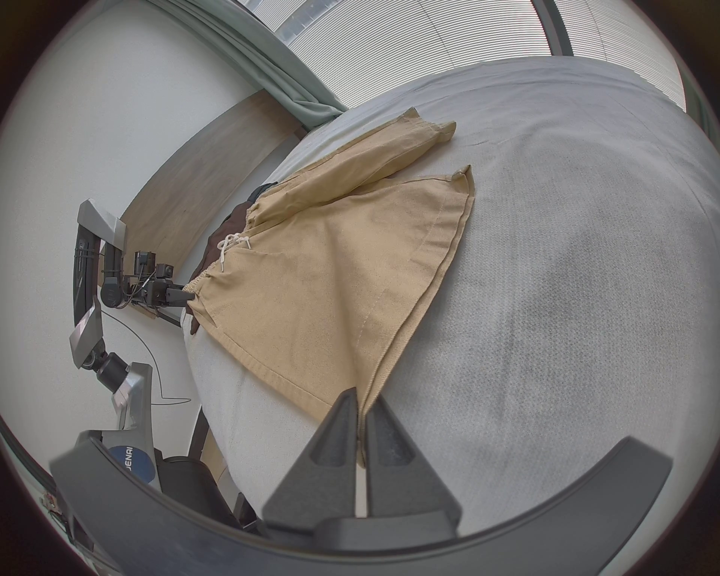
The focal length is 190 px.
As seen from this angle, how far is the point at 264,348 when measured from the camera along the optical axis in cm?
17.9

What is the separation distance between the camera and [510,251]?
0.351 ft

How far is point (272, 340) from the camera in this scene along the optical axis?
0.591 feet

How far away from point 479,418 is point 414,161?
266 mm

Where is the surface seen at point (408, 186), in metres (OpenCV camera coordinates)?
(0.049, -0.103, 0.181)

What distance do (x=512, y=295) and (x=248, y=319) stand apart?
259 millimetres

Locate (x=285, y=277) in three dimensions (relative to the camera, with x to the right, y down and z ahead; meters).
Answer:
(-0.090, -0.013, 0.226)

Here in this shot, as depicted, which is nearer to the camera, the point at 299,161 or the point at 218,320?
the point at 218,320

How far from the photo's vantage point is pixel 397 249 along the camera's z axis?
0.478 ft

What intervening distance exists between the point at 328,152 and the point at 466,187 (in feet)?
1.629

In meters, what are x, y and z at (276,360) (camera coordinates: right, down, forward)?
(-0.076, 0.065, 0.164)

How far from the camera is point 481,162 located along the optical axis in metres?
0.155

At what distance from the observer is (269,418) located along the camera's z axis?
0.504 ft

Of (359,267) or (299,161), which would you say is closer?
(359,267)

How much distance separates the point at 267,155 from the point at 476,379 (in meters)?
1.385

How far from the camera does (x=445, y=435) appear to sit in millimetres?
82

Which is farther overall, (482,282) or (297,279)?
(297,279)

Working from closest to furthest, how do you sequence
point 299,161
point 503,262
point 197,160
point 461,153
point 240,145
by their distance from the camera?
point 503,262, point 461,153, point 299,161, point 197,160, point 240,145

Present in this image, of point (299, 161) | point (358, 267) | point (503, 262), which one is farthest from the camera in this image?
point (299, 161)

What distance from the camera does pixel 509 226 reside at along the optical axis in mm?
113

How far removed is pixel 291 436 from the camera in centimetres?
13.2

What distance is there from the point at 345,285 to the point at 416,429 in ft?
0.357

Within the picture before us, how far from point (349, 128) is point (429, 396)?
0.696m
